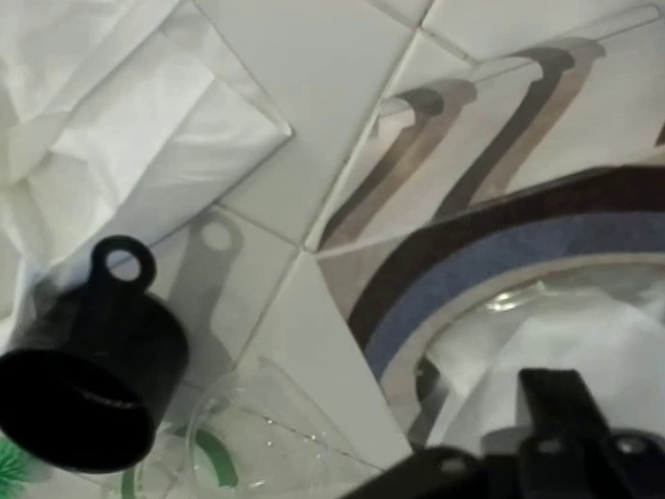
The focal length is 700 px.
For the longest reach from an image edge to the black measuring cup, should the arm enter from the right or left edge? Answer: right
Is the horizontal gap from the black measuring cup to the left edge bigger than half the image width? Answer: no
